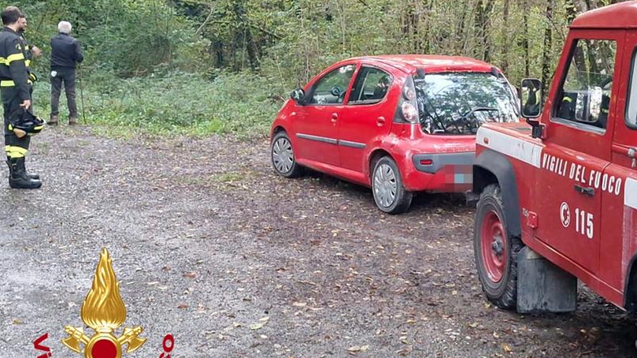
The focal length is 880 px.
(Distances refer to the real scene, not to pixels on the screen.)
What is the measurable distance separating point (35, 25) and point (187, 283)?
72.5 feet

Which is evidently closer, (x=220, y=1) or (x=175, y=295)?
(x=175, y=295)

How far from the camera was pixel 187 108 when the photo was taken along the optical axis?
1841 cm

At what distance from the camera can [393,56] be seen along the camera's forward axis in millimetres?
10045

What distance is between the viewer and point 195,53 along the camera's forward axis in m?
28.3

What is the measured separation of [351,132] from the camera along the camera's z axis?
984 cm

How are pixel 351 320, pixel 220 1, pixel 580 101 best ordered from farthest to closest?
1. pixel 220 1
2. pixel 351 320
3. pixel 580 101

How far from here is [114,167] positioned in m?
12.3

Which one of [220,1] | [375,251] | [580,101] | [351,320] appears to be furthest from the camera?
[220,1]

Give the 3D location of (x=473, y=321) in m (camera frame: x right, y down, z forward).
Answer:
(1.08, 0.99, 6.07)

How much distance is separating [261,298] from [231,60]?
79.4 ft

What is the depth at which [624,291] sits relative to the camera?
4361mm

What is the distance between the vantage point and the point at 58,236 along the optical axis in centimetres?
843

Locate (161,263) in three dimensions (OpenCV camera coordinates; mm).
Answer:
(-1331, 718, 7527)

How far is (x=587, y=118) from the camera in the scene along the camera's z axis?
5026 millimetres

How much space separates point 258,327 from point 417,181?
11.0 feet

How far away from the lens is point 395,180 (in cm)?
915

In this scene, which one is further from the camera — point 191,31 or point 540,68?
point 191,31

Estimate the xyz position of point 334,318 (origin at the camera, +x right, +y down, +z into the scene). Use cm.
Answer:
(11, 98, 617)

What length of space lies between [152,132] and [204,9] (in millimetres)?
13429

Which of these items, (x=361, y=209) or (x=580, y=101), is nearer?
(x=580, y=101)

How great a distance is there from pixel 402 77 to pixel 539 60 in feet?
23.7

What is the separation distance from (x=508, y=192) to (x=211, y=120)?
12.2 m
